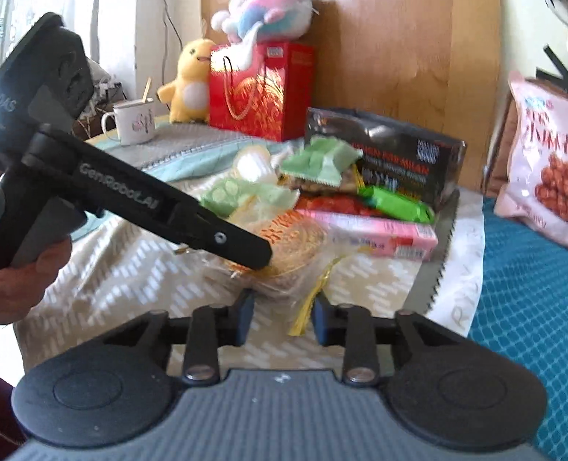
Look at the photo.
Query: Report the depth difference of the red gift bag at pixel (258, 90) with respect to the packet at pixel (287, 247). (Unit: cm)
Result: The red gift bag at pixel (258, 90) is 30.8cm farther back.
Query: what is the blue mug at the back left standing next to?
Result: the mug is actually white, and it's standing near a yellow plush toy.
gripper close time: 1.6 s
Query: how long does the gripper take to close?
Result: 1.6 s
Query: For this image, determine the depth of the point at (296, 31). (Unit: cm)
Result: Approximately 40.0cm.
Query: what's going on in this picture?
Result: a black gripper is reaching over a pile of wrapped snacks on a cloth-covered table, with a mug, a gift bag and plush toys in the background.
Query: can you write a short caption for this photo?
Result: a robot gripper hovers over a heap of colorful snack packets on a table.
